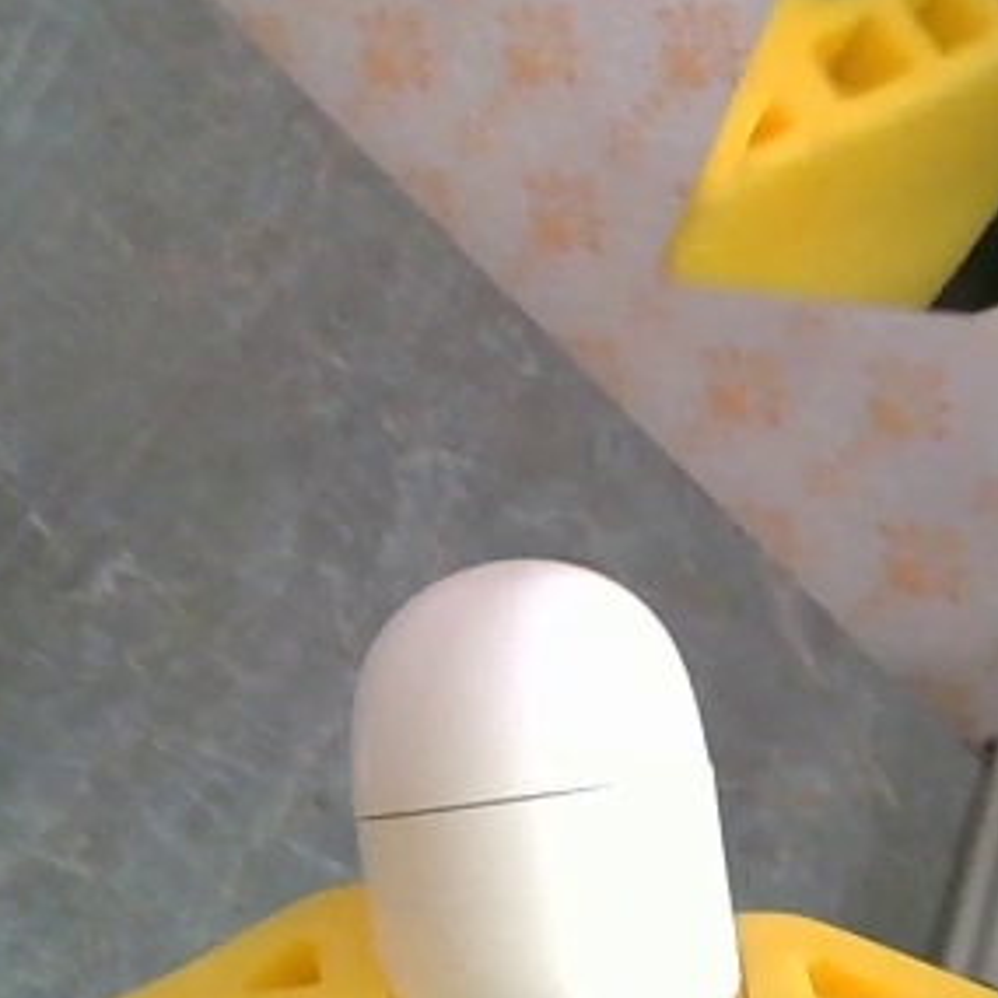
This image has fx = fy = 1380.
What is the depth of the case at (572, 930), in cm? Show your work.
Physical size ~ 2.0 cm
Opposite edges: (381, 958), (734, 908)
Size in pixels = sqrt((734 - 381)**2 + (958 - 908)**2) = 357 px
Depth = focal length * physical size / size in pixels = 1380 * 2.0 / 357 = 7.7 cm
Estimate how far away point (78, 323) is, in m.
0.532
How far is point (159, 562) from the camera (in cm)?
47.6
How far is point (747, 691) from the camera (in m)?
0.646
